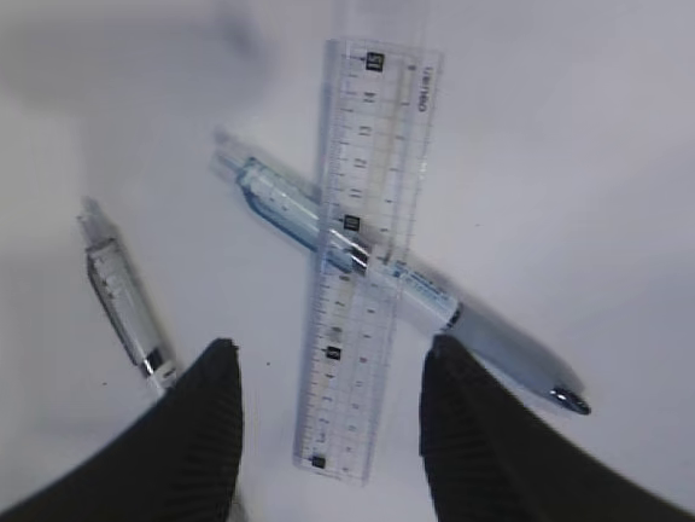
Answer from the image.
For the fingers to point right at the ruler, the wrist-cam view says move up.
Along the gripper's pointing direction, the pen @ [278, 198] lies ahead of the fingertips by 8.1 centimeters.
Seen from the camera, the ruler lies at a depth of 17.2 centimeters.
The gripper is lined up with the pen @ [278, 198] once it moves 1.5 centimeters to the left and 0.3 centimeters up.
